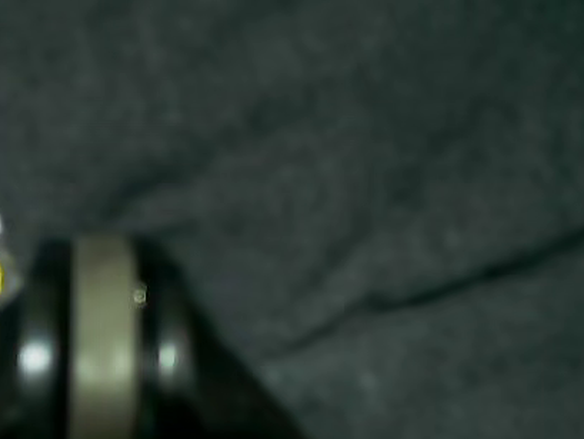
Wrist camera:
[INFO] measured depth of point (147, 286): 3.8 inches.
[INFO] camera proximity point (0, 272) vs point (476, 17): Point (0, 272).
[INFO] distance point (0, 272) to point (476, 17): 3.2 inches.
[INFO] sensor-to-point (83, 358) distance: 3.4 inches.
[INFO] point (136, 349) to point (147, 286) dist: 0.4 inches.
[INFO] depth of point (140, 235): 4.6 inches.
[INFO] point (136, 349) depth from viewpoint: 3.5 inches.
